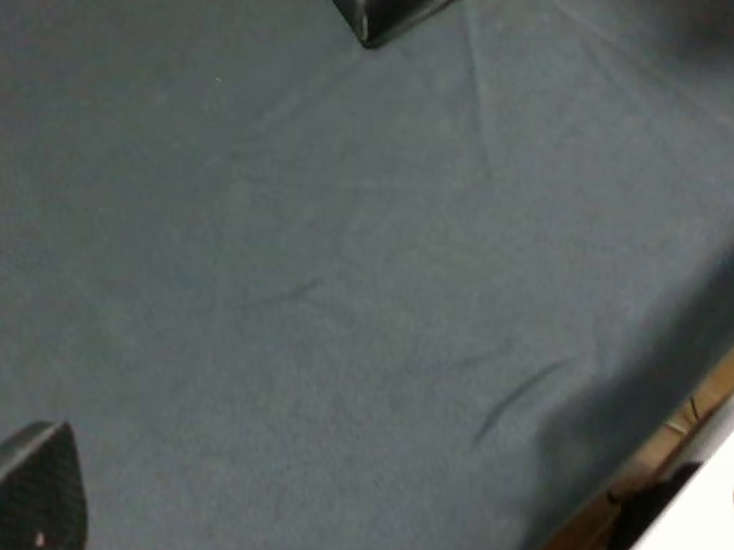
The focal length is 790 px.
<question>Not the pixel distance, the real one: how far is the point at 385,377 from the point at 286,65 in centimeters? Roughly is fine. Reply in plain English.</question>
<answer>It comes to 19 cm.</answer>
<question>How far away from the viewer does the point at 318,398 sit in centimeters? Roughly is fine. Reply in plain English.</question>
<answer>About 35 cm.</answer>
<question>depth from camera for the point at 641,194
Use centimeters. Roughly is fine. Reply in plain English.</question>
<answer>40 cm, roughly.</answer>
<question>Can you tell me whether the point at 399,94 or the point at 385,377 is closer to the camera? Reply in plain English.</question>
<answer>Looks like the point at 385,377.</answer>
